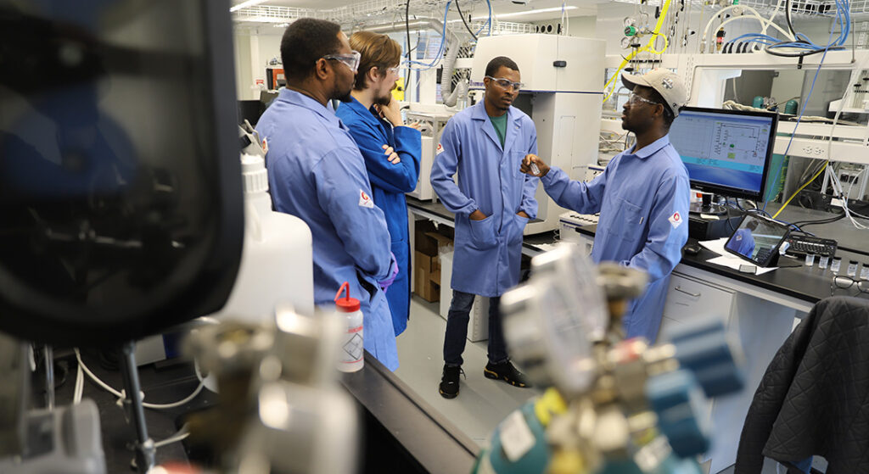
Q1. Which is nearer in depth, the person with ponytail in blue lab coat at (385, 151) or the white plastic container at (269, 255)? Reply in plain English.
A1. Closer: the white plastic container

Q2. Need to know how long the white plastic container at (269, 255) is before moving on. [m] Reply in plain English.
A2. 0.35m.

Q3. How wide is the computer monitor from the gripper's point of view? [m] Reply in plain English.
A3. It's about 0.52m across.

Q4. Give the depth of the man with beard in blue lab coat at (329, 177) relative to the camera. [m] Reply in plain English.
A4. 2.14m from the camera.

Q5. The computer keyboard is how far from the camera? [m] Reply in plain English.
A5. 3.02m from the camera.

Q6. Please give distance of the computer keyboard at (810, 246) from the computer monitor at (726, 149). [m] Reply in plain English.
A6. About 0.60m, straight-line.

